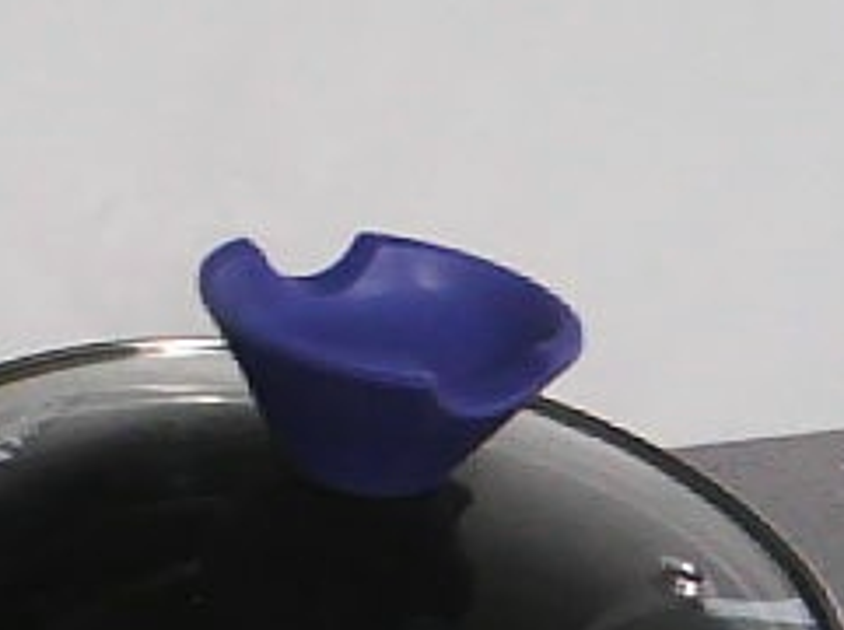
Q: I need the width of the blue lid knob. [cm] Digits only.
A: 4.8
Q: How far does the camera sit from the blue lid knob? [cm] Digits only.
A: 26.3
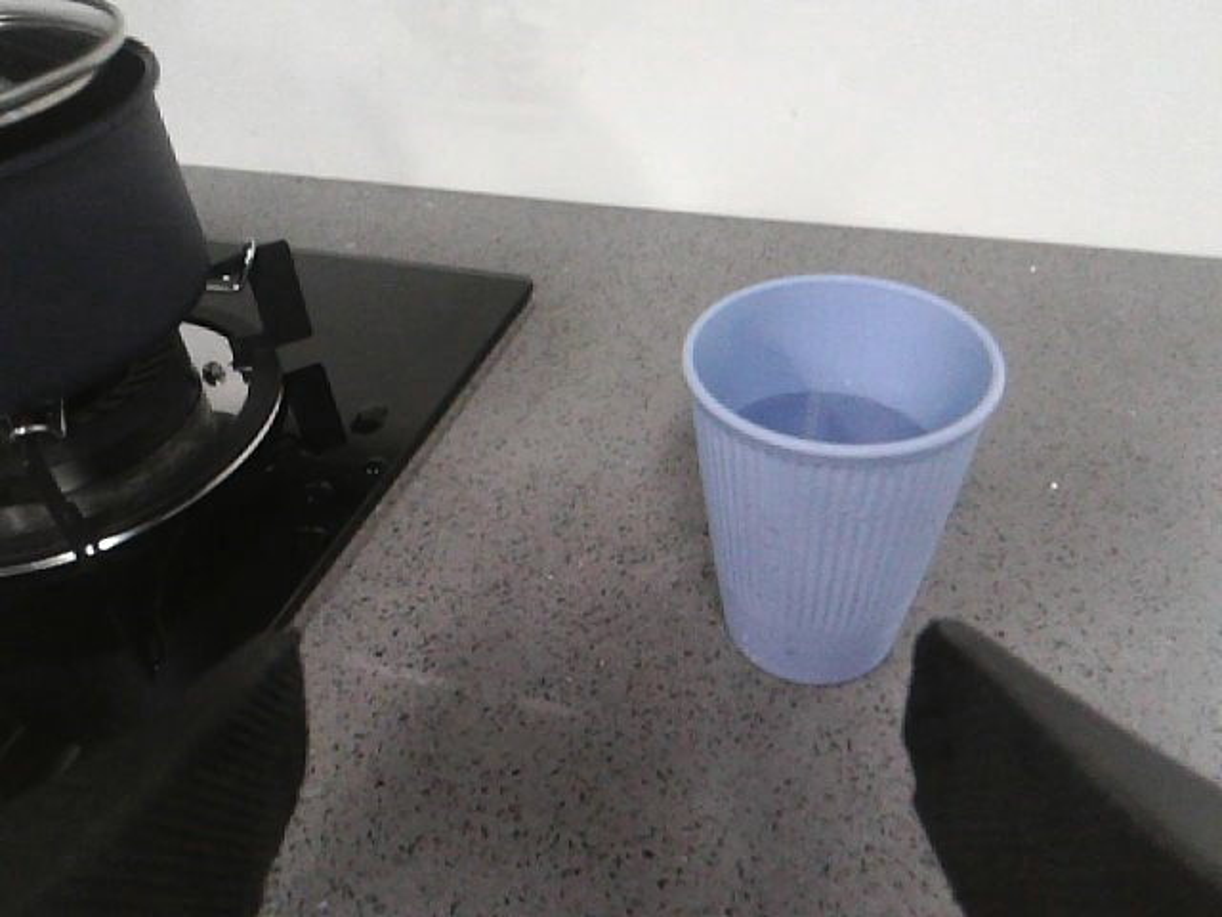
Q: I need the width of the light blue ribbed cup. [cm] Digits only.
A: 7.1
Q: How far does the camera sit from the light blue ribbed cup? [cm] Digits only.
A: 23.2
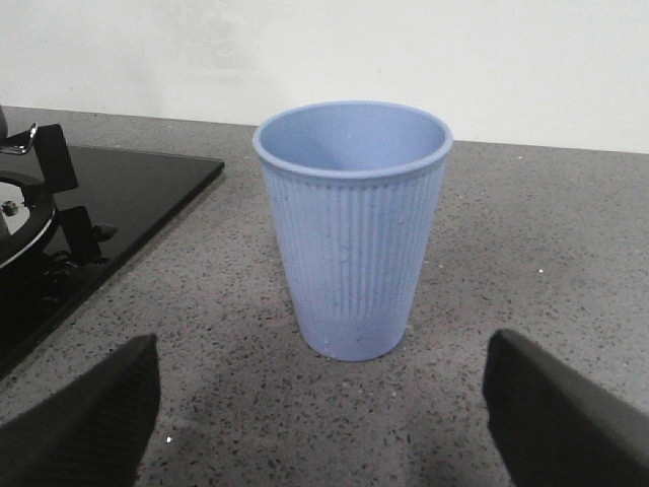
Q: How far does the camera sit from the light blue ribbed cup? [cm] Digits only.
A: 17.6
